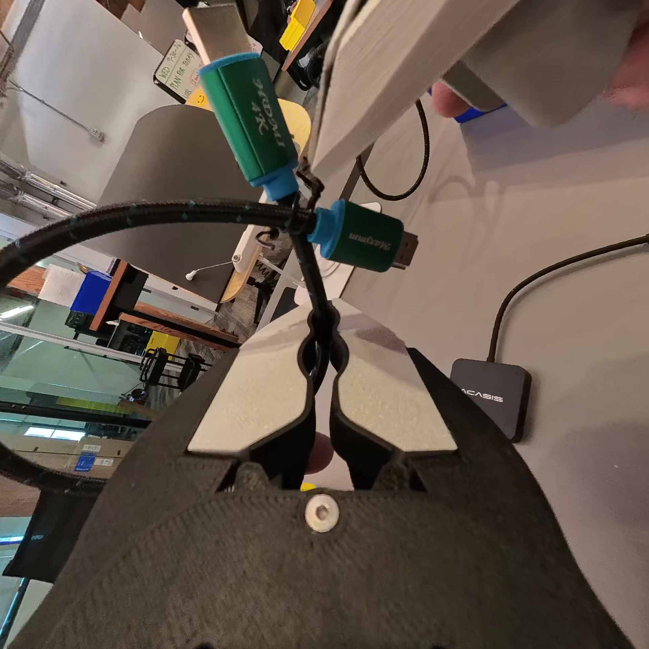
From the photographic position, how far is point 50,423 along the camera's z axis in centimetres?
408.2

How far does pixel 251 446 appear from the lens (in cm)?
6.4

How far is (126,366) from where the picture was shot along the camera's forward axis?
482.1 centimetres

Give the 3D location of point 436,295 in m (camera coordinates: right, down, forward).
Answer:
(0.133, -0.034, 0.322)

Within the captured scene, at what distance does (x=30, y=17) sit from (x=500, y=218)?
17.485ft

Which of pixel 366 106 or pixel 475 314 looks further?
pixel 475 314

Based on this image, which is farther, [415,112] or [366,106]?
[415,112]

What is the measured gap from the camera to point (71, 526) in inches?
34.16

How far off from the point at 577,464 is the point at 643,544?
0.043 m

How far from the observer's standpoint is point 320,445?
0.134m

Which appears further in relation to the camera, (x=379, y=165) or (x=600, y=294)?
(x=379, y=165)

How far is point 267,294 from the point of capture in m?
2.255

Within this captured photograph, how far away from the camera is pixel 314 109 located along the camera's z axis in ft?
12.631

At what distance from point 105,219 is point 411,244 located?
86 millimetres

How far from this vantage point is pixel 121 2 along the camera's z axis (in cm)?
492.8

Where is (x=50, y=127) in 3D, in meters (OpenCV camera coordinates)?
(-3.253, -2.331, 3.229)

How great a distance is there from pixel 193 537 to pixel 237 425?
0.99 inches

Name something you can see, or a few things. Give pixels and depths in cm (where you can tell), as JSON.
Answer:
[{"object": "blue collar", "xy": [276, 185], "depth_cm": 7.9}, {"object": "thin black tie", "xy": [311, 186]}, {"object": "flat black square switch", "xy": [491, 397], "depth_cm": 22.8}, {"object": "grey tabletop", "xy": [526, 210], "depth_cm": 27.3}]
